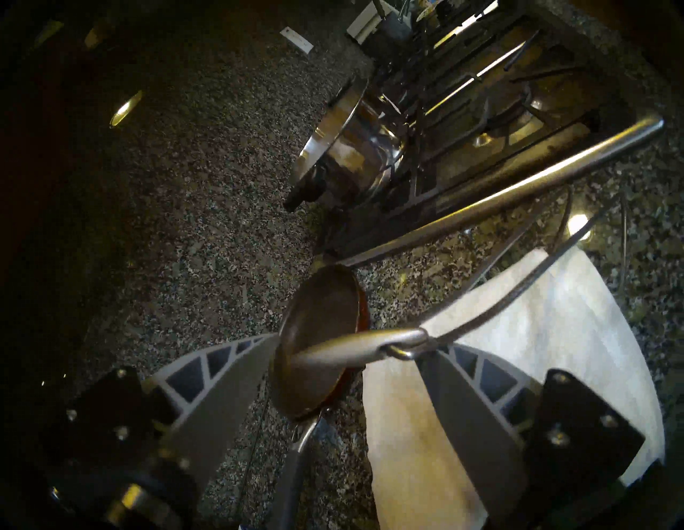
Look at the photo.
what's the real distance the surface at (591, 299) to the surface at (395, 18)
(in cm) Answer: Straight line: 91.8 centimetres.
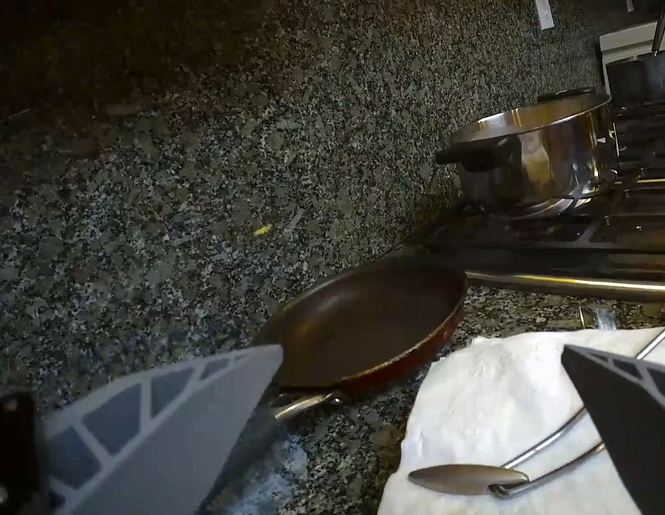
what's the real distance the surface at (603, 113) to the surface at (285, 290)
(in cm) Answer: Straight line: 41.3 centimetres.
